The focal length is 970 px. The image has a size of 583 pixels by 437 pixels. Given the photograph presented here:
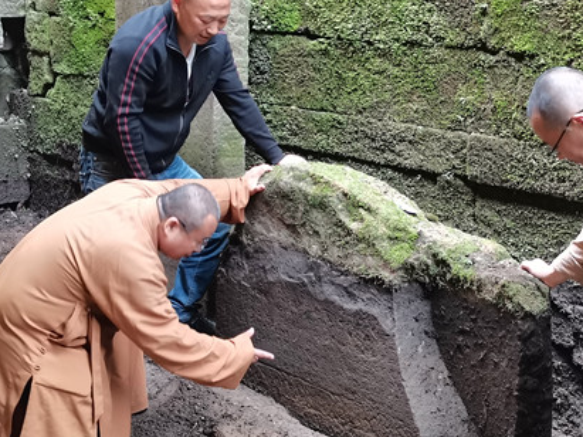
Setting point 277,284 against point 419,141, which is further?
point 419,141

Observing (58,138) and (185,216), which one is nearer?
(185,216)

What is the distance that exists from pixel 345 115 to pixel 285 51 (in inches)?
22.3

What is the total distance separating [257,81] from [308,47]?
0.45 meters

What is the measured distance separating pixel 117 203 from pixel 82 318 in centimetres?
39

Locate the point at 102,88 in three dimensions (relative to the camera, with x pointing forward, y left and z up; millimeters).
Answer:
(4391, 829, 575)

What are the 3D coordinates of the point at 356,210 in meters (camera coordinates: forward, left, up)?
(3.79, -0.26, 0.03)

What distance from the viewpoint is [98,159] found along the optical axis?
14.8ft

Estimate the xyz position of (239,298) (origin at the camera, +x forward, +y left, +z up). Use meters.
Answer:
(4.27, 0.23, -0.35)

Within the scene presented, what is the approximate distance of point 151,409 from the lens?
4178mm

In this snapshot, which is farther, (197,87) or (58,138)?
(58,138)

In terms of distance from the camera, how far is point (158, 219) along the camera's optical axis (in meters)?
3.19

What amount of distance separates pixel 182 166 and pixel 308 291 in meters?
1.03

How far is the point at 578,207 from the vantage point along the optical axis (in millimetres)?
4361

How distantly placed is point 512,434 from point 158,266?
4.60ft

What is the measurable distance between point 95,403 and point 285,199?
1181mm

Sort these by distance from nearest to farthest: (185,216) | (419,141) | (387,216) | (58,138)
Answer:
1. (185,216)
2. (387,216)
3. (419,141)
4. (58,138)

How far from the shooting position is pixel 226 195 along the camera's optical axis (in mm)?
4013

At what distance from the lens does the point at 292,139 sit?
18.6ft

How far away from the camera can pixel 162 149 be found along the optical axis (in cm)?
437

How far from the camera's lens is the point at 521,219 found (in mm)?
4624

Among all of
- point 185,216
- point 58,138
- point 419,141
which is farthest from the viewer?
point 58,138

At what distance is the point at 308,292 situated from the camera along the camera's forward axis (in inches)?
154
